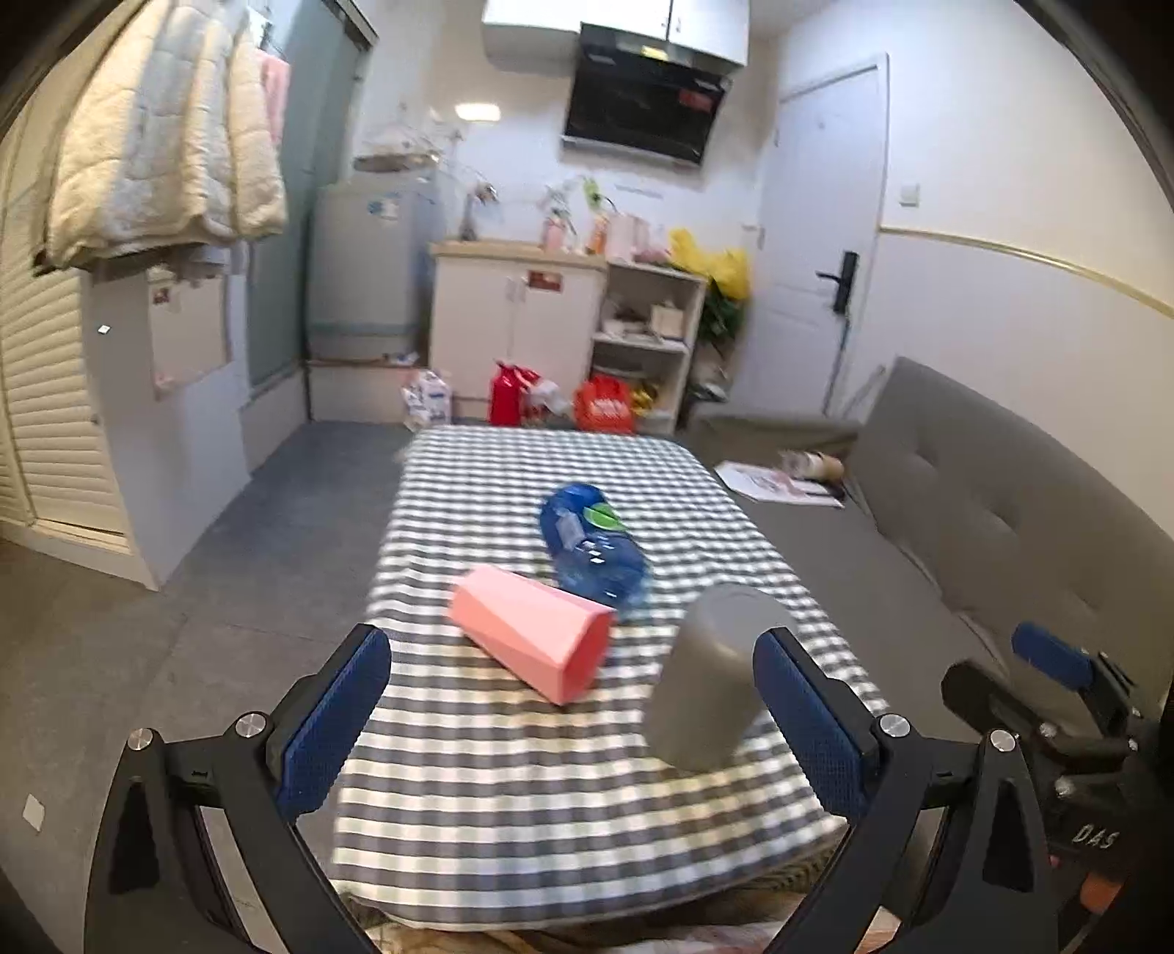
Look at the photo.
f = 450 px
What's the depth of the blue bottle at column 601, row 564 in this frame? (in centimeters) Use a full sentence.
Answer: The blue bottle at column 601, row 564 lies at roughly 31.7 centimeters from the camera.
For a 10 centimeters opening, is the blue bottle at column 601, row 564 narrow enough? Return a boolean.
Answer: true
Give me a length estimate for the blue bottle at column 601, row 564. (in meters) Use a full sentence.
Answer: Tip to tip, the blue bottle at column 601, row 564 measures about 0.108 meters.
